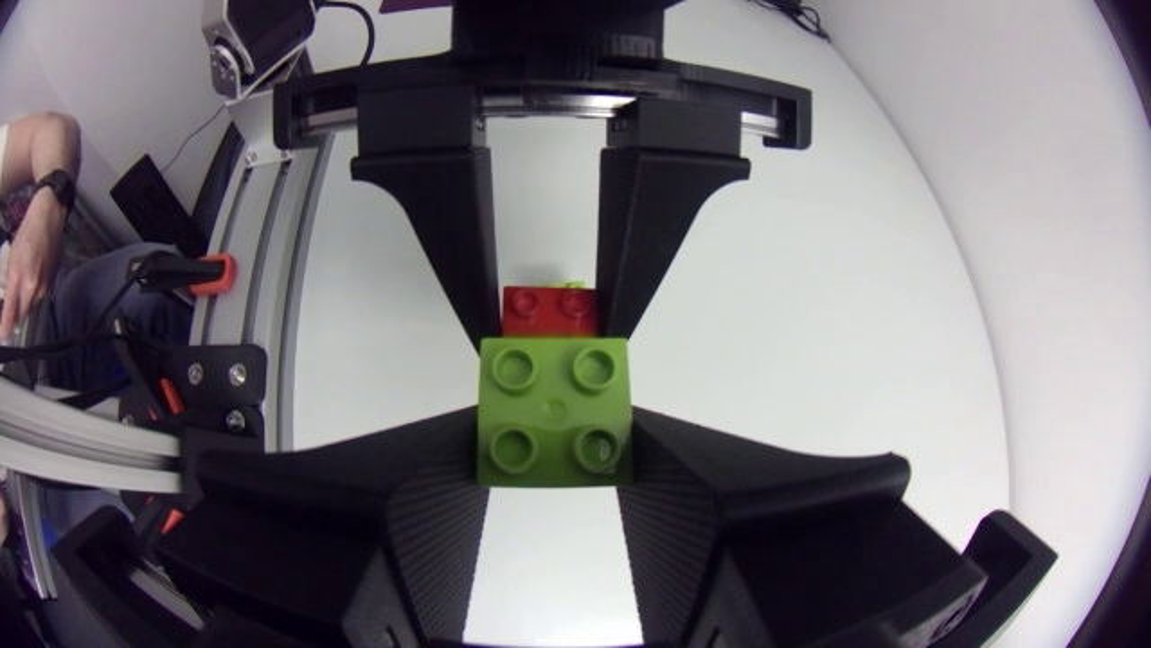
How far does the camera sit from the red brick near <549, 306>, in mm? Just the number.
133
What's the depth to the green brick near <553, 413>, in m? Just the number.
0.082
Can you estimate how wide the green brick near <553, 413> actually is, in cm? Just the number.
3.2
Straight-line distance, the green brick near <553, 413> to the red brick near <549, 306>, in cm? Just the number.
5.5
